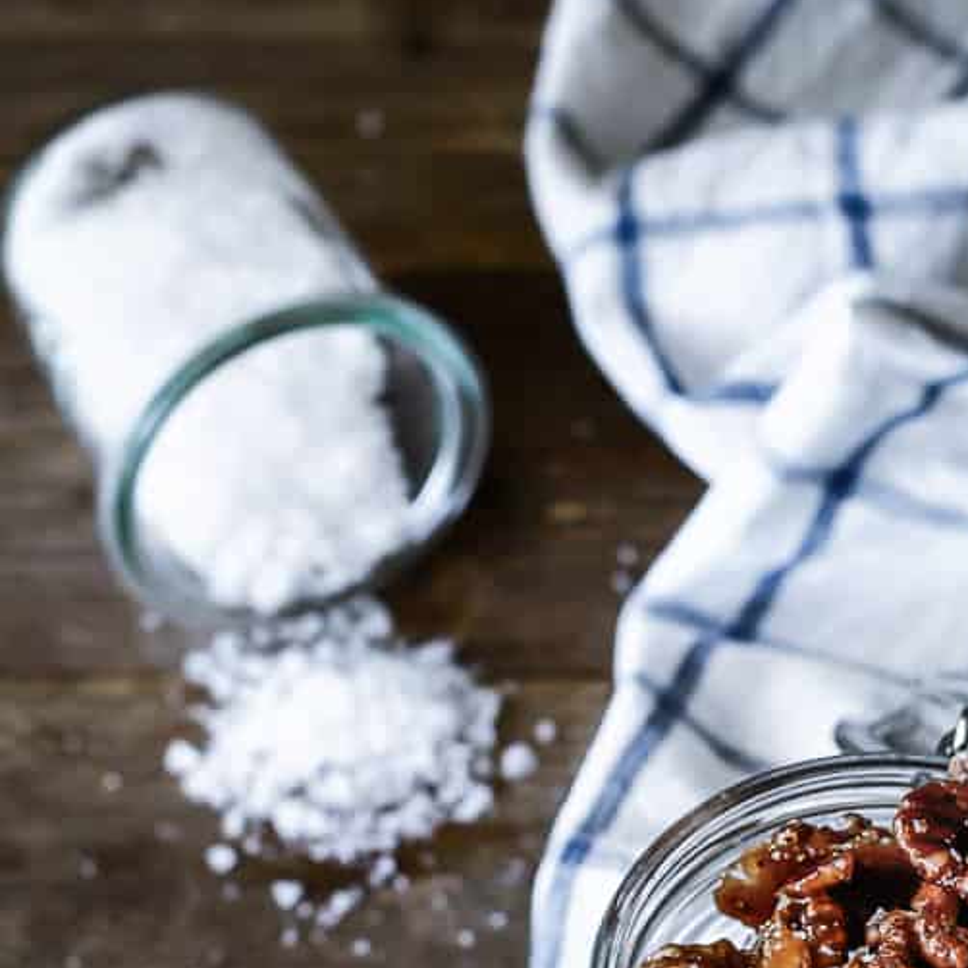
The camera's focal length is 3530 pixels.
The depth at the pile of coarse salt located at <334, 735> is 72.7 cm.
From the image, the width of the pile of coarse salt located at <334, 735> is estimated at 6.6 cm.
